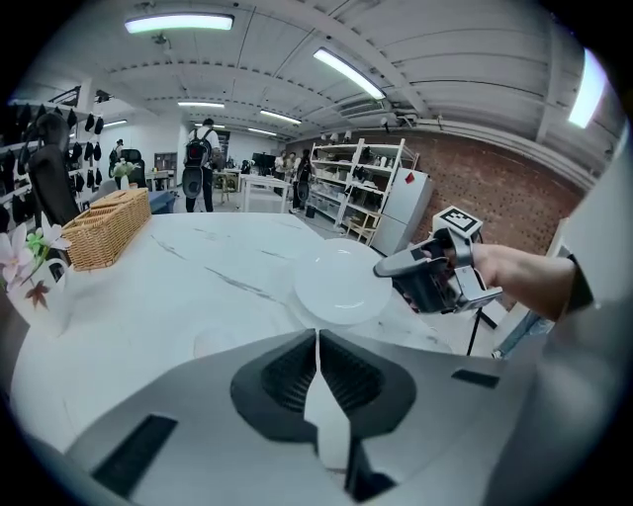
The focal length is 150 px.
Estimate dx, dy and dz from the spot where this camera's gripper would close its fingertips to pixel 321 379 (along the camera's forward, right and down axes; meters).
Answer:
(0.027, 0.000, 0.085)

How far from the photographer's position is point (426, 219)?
2280mm

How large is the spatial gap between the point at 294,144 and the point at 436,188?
544.6 cm

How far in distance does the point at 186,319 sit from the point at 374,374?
0.709 ft

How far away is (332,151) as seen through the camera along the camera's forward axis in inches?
143.45

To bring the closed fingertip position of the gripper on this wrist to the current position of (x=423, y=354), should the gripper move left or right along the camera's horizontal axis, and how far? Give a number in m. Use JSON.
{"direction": "right", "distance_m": 0.044}

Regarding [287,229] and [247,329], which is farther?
[287,229]

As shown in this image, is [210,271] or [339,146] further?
[339,146]

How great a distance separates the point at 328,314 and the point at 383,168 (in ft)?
9.525

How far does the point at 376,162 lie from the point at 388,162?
0.866ft

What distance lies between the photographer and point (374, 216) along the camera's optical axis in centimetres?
252.2

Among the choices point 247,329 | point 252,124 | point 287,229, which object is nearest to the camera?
point 247,329

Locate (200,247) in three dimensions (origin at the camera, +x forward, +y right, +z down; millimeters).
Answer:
(287, -258, -16)

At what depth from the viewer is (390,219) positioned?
2351 millimetres

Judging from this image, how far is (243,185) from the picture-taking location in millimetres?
2219

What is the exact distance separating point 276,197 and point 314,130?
4405 millimetres

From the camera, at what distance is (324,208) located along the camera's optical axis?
3.881 metres

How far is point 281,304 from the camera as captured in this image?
21.7 cm

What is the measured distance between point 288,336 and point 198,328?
0.140 m

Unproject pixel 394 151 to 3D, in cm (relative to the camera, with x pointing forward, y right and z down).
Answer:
(214.9, 140.3, -183.5)

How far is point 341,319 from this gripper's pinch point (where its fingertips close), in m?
0.095

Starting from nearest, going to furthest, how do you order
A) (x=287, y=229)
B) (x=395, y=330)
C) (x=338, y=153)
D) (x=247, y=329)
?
(x=247, y=329) < (x=395, y=330) < (x=287, y=229) < (x=338, y=153)

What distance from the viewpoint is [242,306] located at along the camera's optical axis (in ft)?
0.638

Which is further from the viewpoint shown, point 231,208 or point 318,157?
point 318,157

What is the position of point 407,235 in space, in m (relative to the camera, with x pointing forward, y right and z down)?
(2.352, 1.628, -0.334)

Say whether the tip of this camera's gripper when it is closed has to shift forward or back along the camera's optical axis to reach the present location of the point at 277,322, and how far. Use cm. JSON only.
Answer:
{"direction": "forward", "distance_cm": 7.8}

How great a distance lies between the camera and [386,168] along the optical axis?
2.250 m
